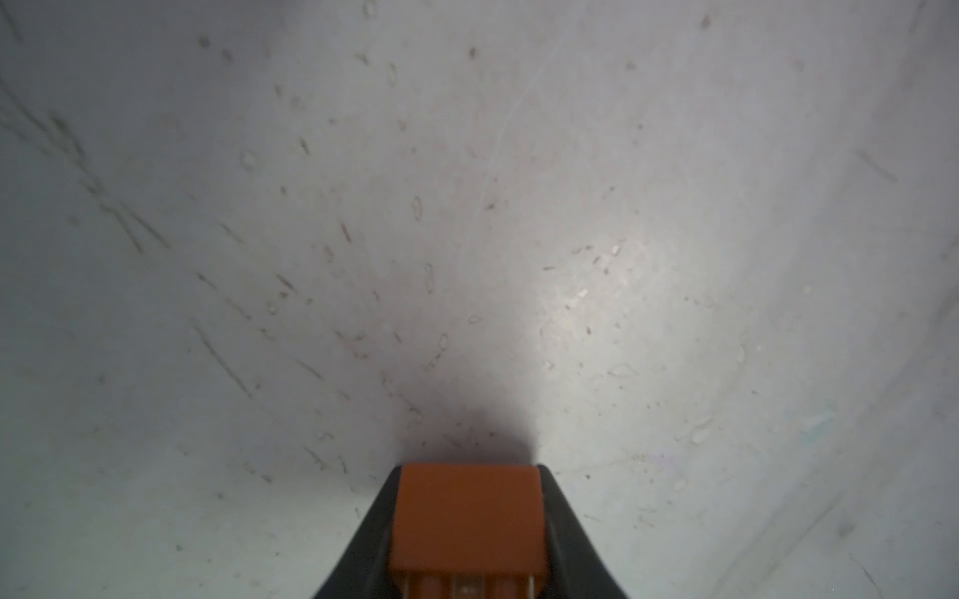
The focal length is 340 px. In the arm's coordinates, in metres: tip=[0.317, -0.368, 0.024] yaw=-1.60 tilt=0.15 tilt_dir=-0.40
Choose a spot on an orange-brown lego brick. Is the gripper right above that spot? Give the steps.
Orange-brown lego brick: at (470, 510)
Spot straight below the gripper: (471, 476)
Offset right in the image ~ -0.002 m
Offset up in the image ~ 0.014 m (measured in the arm's xy plane; from this camera angle, the point appears below the landing spot)
Image right, in the arm's axes = (cos(yaw), sin(yaw)) = (cos(-1.60), sin(-1.60)) = (-0.029, -1.000)
Image up, in the arm's axes = (-sin(yaw), cos(yaw)) = (1.000, -0.029)
Move = offset right * image right + offset up * image up = -0.002 * (-0.029, -1.000) + 0.014 * (1.000, -0.029) = (0.014, 0.002) m
New position = tip + move = (0.317, -0.368) + (0.014, 0.002) = (0.331, -0.366) m
Length of the move = sqrt(0.014**2 + 0.002**2) = 0.014 m
Lined up (within 0.02 m)? 0.014 < 0.02, so yes
